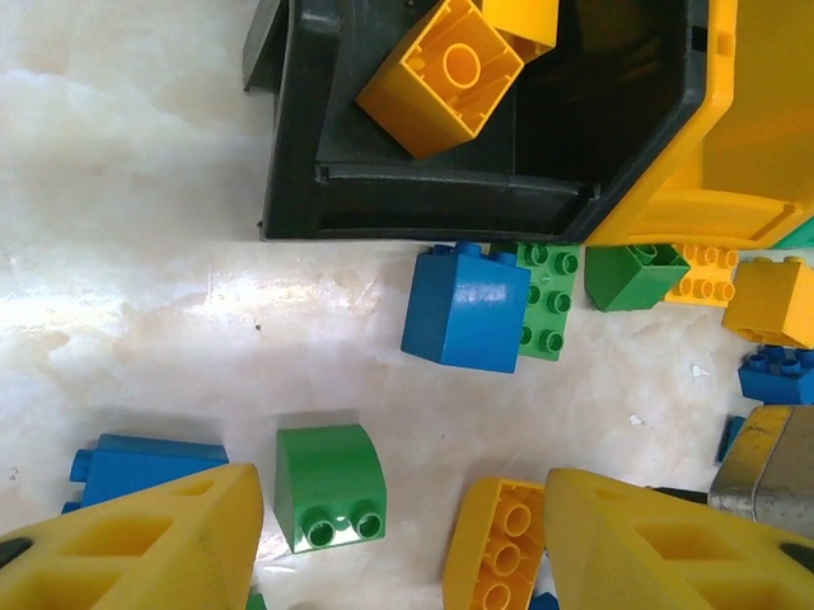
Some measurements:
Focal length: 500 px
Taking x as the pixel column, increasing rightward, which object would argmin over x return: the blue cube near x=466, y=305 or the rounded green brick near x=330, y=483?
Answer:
The rounded green brick.
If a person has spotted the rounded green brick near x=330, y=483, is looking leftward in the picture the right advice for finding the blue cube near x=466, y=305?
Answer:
No.
